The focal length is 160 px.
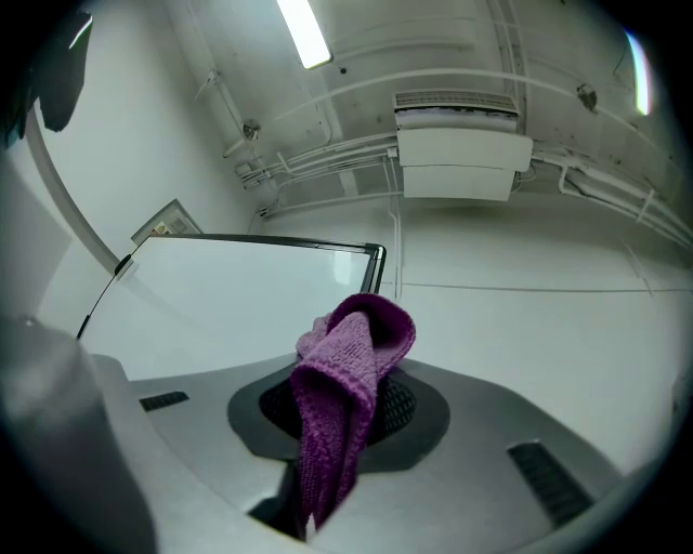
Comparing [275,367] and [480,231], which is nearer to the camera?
[275,367]

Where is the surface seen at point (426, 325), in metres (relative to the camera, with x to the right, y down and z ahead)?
(0.418, 0.268, 0.741)

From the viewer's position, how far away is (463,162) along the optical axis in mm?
846

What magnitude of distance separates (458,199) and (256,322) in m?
1.832

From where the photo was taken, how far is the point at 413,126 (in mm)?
848

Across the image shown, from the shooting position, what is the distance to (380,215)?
144.6 cm

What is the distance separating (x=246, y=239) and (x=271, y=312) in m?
0.194

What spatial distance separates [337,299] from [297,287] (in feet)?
0.187

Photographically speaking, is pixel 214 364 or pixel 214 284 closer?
pixel 214 364

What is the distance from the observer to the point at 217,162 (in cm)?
138.6

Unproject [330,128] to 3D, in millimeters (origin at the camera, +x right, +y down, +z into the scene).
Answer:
(-103, -1311, 1212)

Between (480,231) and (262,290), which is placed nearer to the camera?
(262,290)

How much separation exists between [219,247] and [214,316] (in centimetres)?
18.4

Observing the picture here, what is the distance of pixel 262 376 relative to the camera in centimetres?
6.3

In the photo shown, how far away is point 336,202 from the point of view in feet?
5.571

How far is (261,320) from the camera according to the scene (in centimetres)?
18.0

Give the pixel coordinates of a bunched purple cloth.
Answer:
[344, 384]

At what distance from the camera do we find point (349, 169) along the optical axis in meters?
1.430
